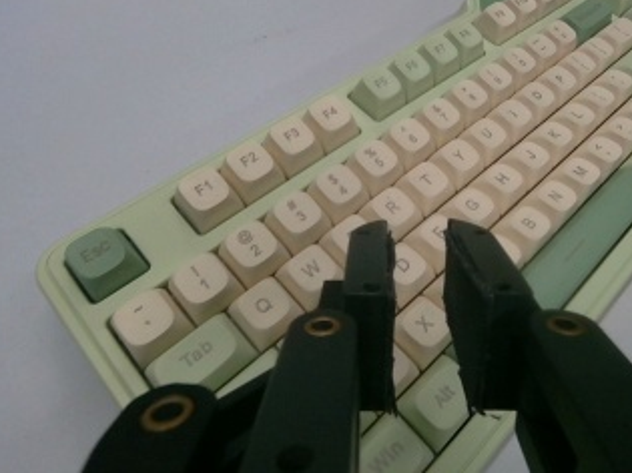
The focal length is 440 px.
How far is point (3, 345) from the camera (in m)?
0.154
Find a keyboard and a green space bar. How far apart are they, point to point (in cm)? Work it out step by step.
Keyboard: pixel (546, 127), depth ≈ 18.9 cm
Green space bar: pixel (558, 269), depth ≈ 15.2 cm
Gap in the image plane ≈ 6.0 cm
Depth gap = 18.9 − 15.2 = 3.7 cm
Total distance = √(gap in the image plane² + depth gap²) = √(6.0² + 3.7²) = 7.0 cm
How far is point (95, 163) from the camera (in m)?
0.200
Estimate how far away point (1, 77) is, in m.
0.227
